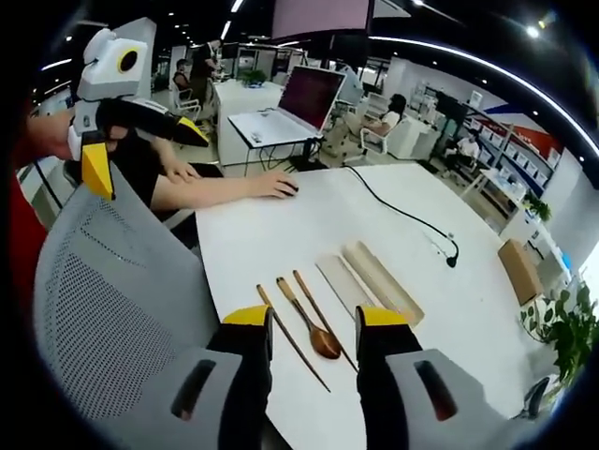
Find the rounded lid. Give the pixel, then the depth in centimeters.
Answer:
(381,282), 38.8 centimeters

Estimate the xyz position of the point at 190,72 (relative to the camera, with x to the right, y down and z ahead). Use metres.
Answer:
(-2.084, -2.553, 2.270)

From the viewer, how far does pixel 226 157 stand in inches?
80.72

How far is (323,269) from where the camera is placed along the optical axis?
1.332ft

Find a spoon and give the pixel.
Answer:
(307,322)

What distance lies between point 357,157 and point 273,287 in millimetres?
2665

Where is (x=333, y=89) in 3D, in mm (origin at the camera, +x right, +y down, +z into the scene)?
(83, -444, 575)

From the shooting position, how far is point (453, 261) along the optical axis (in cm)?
47.4

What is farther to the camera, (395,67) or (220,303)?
(395,67)

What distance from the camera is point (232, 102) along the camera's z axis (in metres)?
1.65

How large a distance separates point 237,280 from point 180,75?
3.93m

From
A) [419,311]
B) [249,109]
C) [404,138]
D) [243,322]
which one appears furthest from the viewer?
[404,138]

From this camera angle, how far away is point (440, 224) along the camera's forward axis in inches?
24.70

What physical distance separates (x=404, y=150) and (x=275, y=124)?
3446 millimetres

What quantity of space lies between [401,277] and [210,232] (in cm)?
46.1

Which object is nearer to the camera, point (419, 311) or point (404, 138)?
point (419, 311)

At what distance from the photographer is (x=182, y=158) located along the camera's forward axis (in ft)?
6.65

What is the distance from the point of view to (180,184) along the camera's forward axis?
0.42m

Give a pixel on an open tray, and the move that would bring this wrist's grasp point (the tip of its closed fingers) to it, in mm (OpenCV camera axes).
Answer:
(343, 285), offset (59, 81, 258)

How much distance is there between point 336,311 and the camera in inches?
13.42
